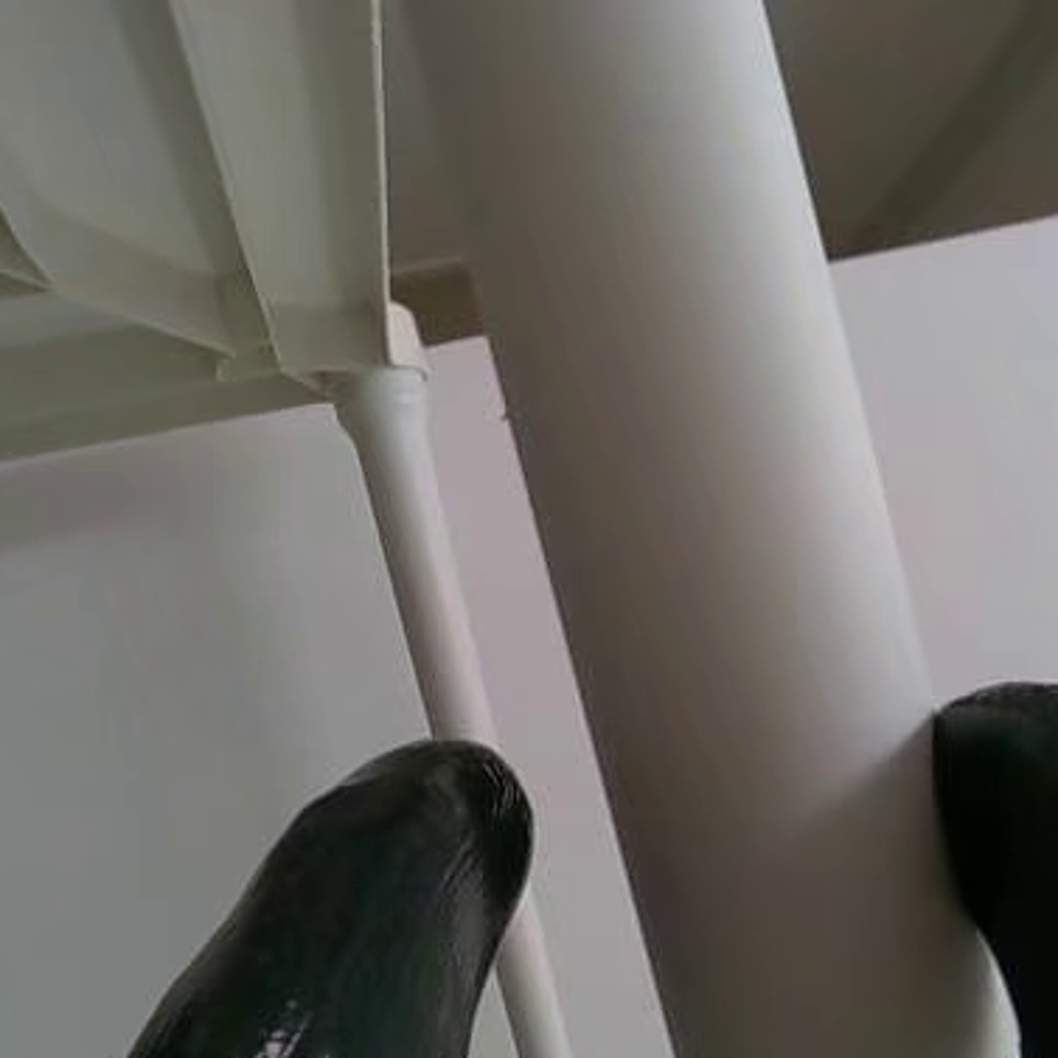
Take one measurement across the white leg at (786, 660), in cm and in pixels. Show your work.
Actual size ≈ 2.7 cm
Edge pixels: (588, 711), (912, 629)
Size in pixels = √((912 − 588)² + (711 − 629)²) = 334 px
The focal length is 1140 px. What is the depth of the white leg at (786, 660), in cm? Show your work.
Depth = focal length × actual size ÷ size in pixels = 1140 × 2.7 ÷ 334 = 9.2 cm
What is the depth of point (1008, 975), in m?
0.081
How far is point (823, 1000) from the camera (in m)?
0.087
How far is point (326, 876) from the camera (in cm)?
7.0
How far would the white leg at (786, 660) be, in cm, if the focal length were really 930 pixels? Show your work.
Depth = focal length × actual size ÷ size in pixels = 930 × 2.7 ÷ 334 = 7.5 cm
